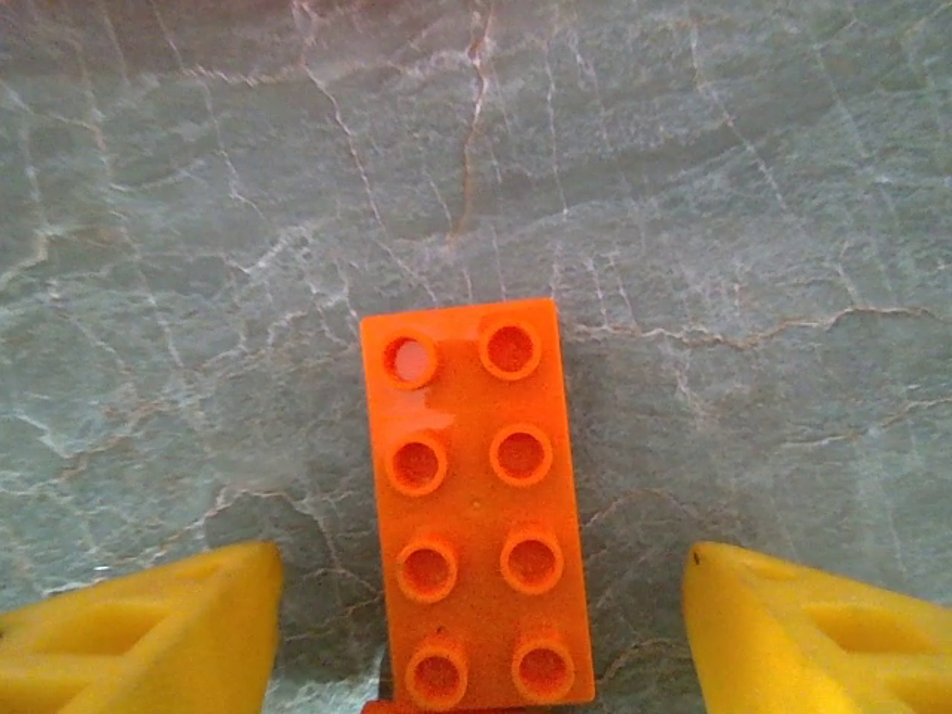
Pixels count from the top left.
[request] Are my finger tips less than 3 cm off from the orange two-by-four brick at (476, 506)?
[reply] yep
